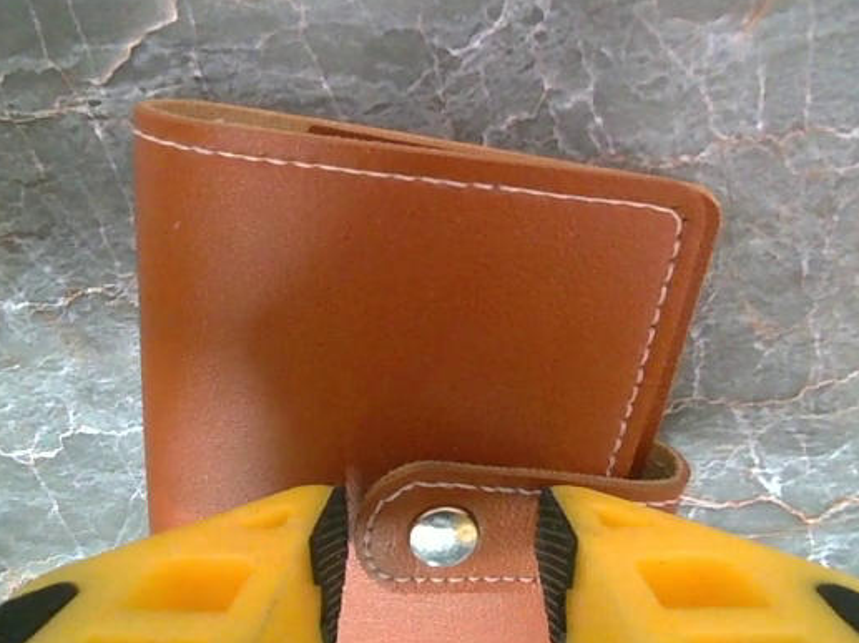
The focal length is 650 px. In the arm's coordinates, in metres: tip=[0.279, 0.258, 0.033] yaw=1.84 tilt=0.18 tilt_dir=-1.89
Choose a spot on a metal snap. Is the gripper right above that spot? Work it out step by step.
Metal snap: at (446, 539)
Going straight down, the gripper lands at: (442, 513)
Error right in the picture ≈ 0.001 m
Error up in the picture ≈ 0.002 m
Picture right, in the arm's axes = (cos(yaw), sin(yaw)) = (cos(1.84), sin(1.84)) = (-0.266, 0.964)
Picture up, in the arm's axes = (-sin(yaw), cos(yaw)) = (-0.964, -0.266)
Move = error right × picture right + error up × picture up = 0.001 × (-0.266, 0.964) + 0.002 × (-0.964, -0.266) = (-0.002, 0.000) m
Target = tip + move = (0.279, 0.258) + (-0.002, 0.000) = (0.277, 0.258) m
Distance to move = √((-0.002)² + 0.000²) = 0.002 m
Lined up (within 0.02 m)? 0.002 < 0.02, so yes
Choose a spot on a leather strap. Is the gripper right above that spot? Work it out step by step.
Leather strap: at (446, 582)
Going straight down, the gripper lands at: (442, 513)
Error right in the picture ≈ 0.001 m
Error up in the picture ≈ -0.008 m
Picture right, in the arm's axes = (cos(yaw), sin(yaw)) = (cos(1.84), sin(1.84)) = (-0.266, 0.964)
Picture up, in the arm's axes = (-sin(yaw), cos(yaw)) = (-0.964, -0.266)
Move = error right × picture right + error up × picture up = 0.001 × (-0.266, 0.964) + (-0.008) × (-0.964, -0.266) = (0.007, 0.003) m
Target = tip + move = (0.279, 0.258) + (0.007, 0.003) = (0.286, 0.261) m
Distance to move = √(0.007² + 0.003²) = 0.008 m
Lined up (within 0.02 m)? 0.008 < 0.02, so yes
